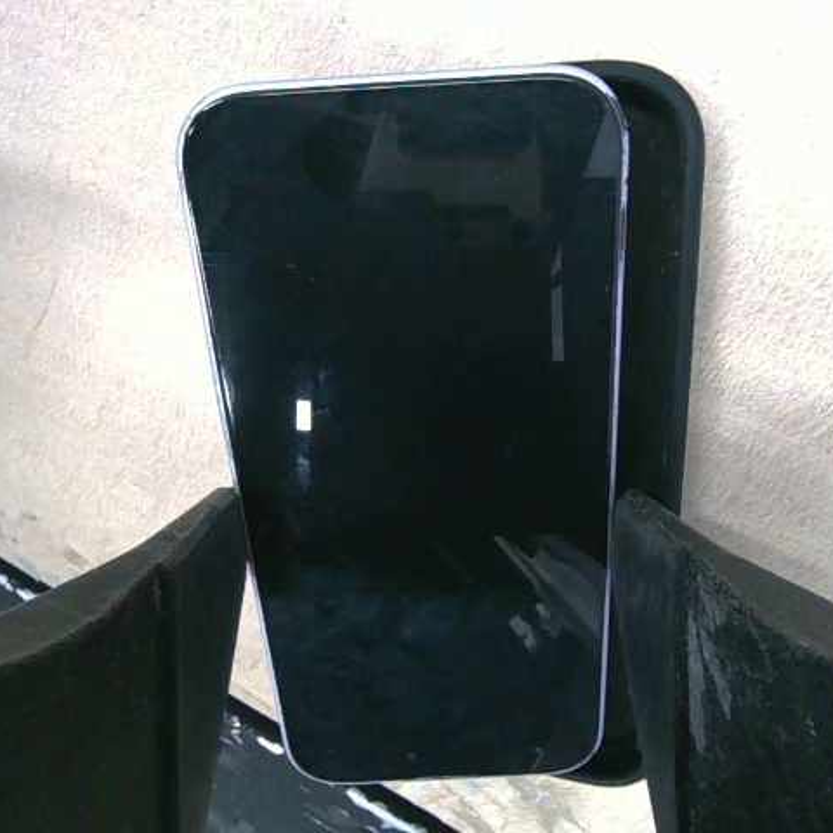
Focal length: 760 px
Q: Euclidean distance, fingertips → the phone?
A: ~25 mm
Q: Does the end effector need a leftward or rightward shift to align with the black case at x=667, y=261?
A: Right
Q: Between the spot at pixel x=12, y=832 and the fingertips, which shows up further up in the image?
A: The fingertips
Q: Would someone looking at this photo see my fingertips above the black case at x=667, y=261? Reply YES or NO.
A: NO
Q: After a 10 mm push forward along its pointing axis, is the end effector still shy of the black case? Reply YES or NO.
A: YES
